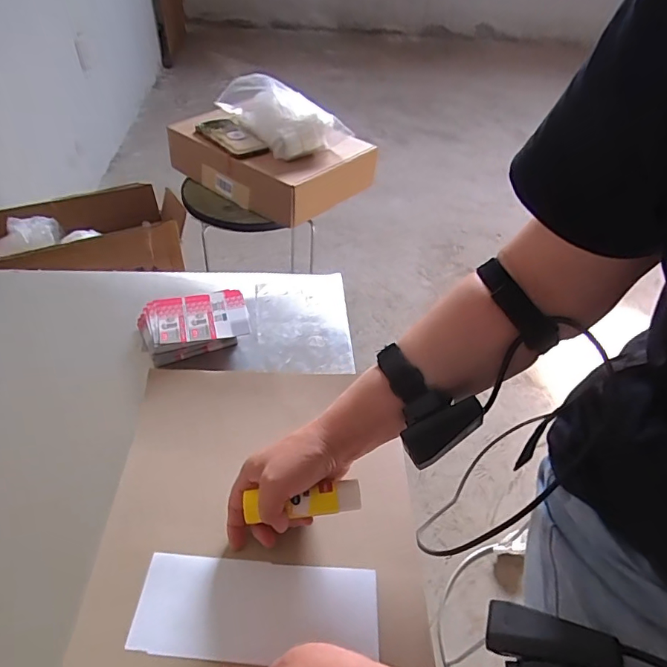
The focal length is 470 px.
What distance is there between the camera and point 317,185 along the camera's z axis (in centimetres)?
87.7

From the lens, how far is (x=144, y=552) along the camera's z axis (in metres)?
0.42

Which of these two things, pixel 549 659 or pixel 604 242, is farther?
pixel 604 242

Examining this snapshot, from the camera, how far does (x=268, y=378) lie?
0.57 metres

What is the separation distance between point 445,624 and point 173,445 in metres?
0.61

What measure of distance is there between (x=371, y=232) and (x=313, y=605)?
1.47 meters

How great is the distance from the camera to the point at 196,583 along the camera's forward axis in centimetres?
40.3

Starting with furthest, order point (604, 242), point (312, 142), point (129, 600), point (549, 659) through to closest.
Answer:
point (312, 142) → point (129, 600) → point (604, 242) → point (549, 659)

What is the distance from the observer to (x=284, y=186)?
0.83 meters

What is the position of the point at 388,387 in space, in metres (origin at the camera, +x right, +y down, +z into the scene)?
(0.047, 0.047, 0.398)

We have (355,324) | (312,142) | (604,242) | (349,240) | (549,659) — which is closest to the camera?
(549,659)

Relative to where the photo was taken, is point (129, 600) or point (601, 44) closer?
point (601, 44)

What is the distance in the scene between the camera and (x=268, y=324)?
0.65m

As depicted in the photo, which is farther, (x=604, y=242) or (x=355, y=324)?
(x=355, y=324)

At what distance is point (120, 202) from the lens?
1.03 metres

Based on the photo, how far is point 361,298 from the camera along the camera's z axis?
4.677 feet

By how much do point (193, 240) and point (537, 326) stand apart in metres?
1.29

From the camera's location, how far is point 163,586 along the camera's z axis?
0.40m

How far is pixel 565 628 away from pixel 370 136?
243.7 centimetres

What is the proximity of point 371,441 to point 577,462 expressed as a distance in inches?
6.45

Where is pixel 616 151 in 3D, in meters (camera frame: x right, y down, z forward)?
(0.182, -0.117, 0.311)

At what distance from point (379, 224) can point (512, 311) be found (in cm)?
145.4

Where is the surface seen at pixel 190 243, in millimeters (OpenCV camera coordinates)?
(-451, -281, 1493)
